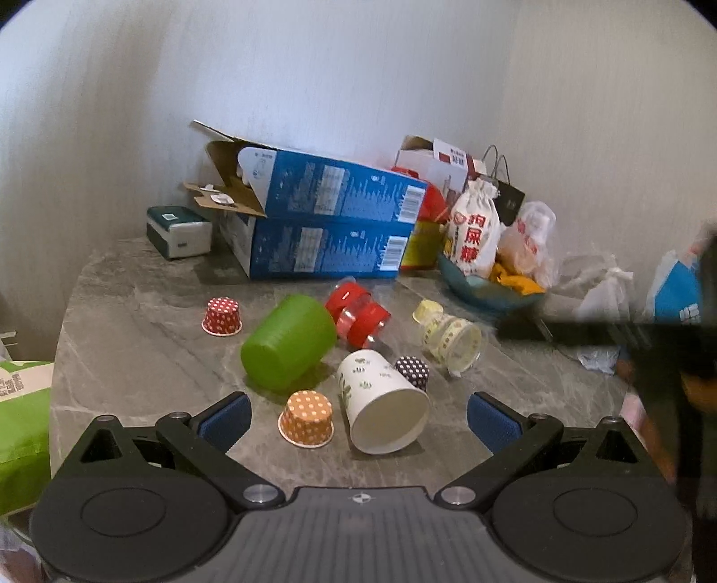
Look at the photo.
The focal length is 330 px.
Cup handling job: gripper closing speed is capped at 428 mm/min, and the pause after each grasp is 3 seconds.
Compute the depth of the blue bowl at (485, 287) in camera coordinates. ~59 cm
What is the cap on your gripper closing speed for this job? Your gripper closing speed is capped at 428 mm/min.
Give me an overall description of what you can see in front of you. Your open gripper is facing a grey marble-look table with several cups lying or standing on it, including green, red, white and clear ones, along with small polka-dot paper cups. Behind them are blue cardboard boxes, a small dark green and white box, and a cluster of bags near a pale wall. A dark, blurry object sticks into view from the right.
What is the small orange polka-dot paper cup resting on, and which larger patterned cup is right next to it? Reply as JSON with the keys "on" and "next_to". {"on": "grey marble-look table", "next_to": "white paper cup with a green print"}
How far back from the lens is the spot at (264, 123)? ~61 cm
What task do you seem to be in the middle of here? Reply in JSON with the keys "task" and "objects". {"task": "handling or sorting cups on a table, though nothing is gripped yet", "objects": ["large cups", "small polka-dot paper cups"]}
Report the depth value at the green cup at (289, 343). ~30 cm
